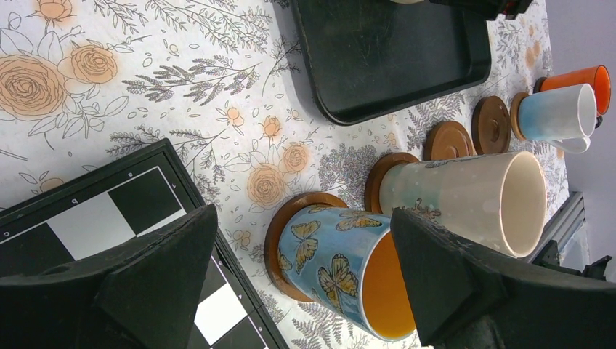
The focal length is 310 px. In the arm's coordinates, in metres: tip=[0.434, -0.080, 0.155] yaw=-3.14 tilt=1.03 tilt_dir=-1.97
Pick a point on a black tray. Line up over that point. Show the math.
Black tray: at (394, 54)
Going straight down, the gripper lands at: (215, 204)
Gap right in the image ≈ 0.217 m
Gap up in the image ≈ 0.180 m
Image right, in the arm's axes = (cos(yaw), sin(yaw)) = (cos(-3.14), sin(-3.14)) = (-1.000, -0.002)
Image up, in the arm's axes = (-sin(yaw), cos(yaw)) = (0.002, -1.000)
Move = gap right · image right + gap up · image up = 0.217 · (-1.000, -0.002) + 0.180 · (0.002, -1.000) = (-0.217, -0.180) m
New position = tip + move = (0.434, -0.080) + (-0.217, -0.180) = (0.217, -0.260) m
Distance to move = √((-0.217)² + (-0.180)²) = 0.282 m
Lined up to begin with (within 0.02 m)? 0.282 ≥ 0.02, so no
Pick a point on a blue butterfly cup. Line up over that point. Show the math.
Blue butterfly cup: at (338, 263)
Going straight down, the gripper lands at: (215, 204)
Gap right in the image ≈ 0.055 m
Gap up in the image ≈ -0.037 m
Image right, in the arm's axes = (cos(yaw), sin(yaw)) = (cos(-3.14), sin(-3.14)) = (-1.000, -0.002)
Image up, in the arm's axes = (-sin(yaw), cos(yaw)) = (0.002, -1.000)
Move = gap right · image right + gap up · image up = 0.055 · (-1.000, -0.002) + (-0.037) · (0.002, -1.000) = (-0.055, 0.037) m
New position = tip + move = (0.434, -0.080) + (-0.055, 0.037) = (0.379, -0.043) m
Distance to move = √((-0.055)² + 0.037²) = 0.066 m
Lined up to begin with (within 0.02 m)? 0.066 ≥ 0.02, so no
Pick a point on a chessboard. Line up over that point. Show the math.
Chessboard: at (135, 194)
Going straight down, the gripper lands at: (215, 204)
Gap right in the image ≈ -0.062 m
Gap up in the image ≈ 0.009 m
Image right, in the arm's axes = (cos(yaw), sin(yaw)) = (cos(-3.14), sin(-3.14)) = (-1.000, -0.002)
Image up, in the arm's axes = (-sin(yaw), cos(yaw)) = (0.002, -1.000)
Move = gap right · image right + gap up · image up = -0.062 · (-1.000, -0.002) + 0.009 · (0.002, -1.000) = (0.062, -0.009) m
New position = tip + move = (0.434, -0.080) + (0.062, -0.009) = (0.496, -0.089) m
Distance to move = √(0.062² + (-0.009)²) = 0.063 m
Lined up to begin with (within 0.02 m)? 0.063 ≥ 0.02, so no
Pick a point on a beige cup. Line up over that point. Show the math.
Beige cup: at (478, 194)
Going straight down, the gripper lands at: (215, 204)
Gap right in the image ≈ 0.181 m
Gap up in the image ≈ 0.010 m
Image right, in the arm's axes = (cos(yaw), sin(yaw)) = (cos(-3.14), sin(-3.14)) = (-1.000, -0.002)
Image up, in the arm's axes = (-sin(yaw), cos(yaw)) = (0.002, -1.000)
Move = gap right · image right + gap up · image up = 0.181 · (-1.000, -0.002) + 0.010 · (0.002, -1.000) = (-0.181, -0.010) m
New position = tip + move = (0.434, -0.080) + (-0.181, -0.010) = (0.253, -0.090) m
Distance to move = √((-0.181)² + (-0.010)²) = 0.181 m
Lined up to begin with (within 0.02 m)? 0.181 ≥ 0.02, so no
